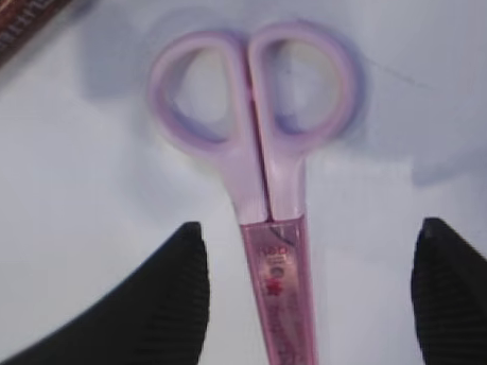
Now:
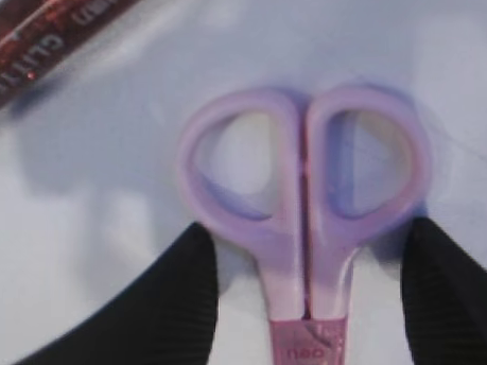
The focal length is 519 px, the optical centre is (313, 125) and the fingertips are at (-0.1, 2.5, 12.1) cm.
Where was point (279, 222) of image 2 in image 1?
[237, 141]
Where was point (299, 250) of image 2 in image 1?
[256, 163]
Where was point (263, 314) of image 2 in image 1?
[234, 220]
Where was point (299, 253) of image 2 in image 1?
[256, 165]
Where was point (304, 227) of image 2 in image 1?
[258, 143]
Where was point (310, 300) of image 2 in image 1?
[270, 205]
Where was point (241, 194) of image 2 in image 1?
[205, 123]
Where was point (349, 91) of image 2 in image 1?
[279, 25]
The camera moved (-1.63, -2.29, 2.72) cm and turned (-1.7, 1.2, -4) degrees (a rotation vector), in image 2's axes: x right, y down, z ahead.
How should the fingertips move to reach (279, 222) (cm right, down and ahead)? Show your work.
Same point in image 1: (237, 141)
Lens distortion: small
Corrected for the turn = (237, 141) rotated by (1.7, -1.2, 4) degrees = (225, 120)
Shift in y = 120 - 222 = -102 px
Pixels from centre = 120 - 125 = -5 px
Depth = (focal length * move down - pixels from centre * move ahead) / shift = (519 * (-2.29) - (-5) * 2.72) / (-102) = (-1188.51 - (-13.6)) / (-102) = -1174.91 / (-102) = 11.5 cm
Right of the camera = (x - centre x) * depth / focal length = (279 - 313) * 11.5 / 519 = -0.8 cm
Down from the camera = (y - centre y) * depth / focal length = (222 - 125) * 11.5 / 519 = 2.1 cm
Offset = (right, down, depth) - fingertips = (-0.8, 2.1, 11.5) - (-0.1, 2.5, 12.1) = (-0.7, -0.4, -0.6) cm
Between the fingers? yes
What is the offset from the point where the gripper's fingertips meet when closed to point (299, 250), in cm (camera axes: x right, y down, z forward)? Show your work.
Same point in image 1: (256, 163)
Lens distortion: small
Corrected for the turn = (256, 163) rotated by (1.7, -1.2, 4) degrees = (243, 143)
Shift in y = 143 - 250 = -107 px
Pixels from centre = 143 - 125 = 18 px
Depth = (focal length * move down - pixels from centre * move ahead) / shift = (519 * (-2.29) - 18 * 2.72) / (-107) = (-1188.51 - 48.96) / (-107) = -1237.47 / (-107) = 11.6 cm
Right of the camera = (x - centre x) * depth / focal length = (299 - 313) * 11.6 / 519 = -0.3 cm
Down from the camera = (y - centre y) * depth / focal length = (250 - 125) * 11.6 / 519 = 2.8 cm
Offset = (right, down, depth) - fingertips = (-0.3, 2.8, 11.6) - (-0.1, 2.5, 12.1) = (-0.2, 0.3, -0.5) cm
Between the fingers? yes
